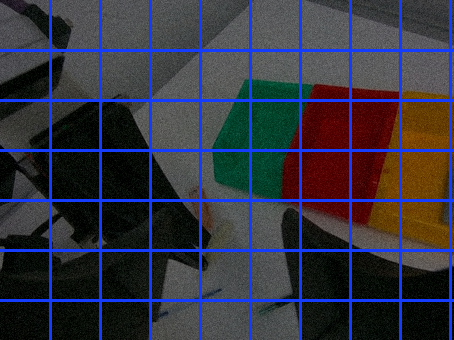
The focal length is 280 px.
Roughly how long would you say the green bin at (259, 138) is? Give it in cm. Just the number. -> 18.5
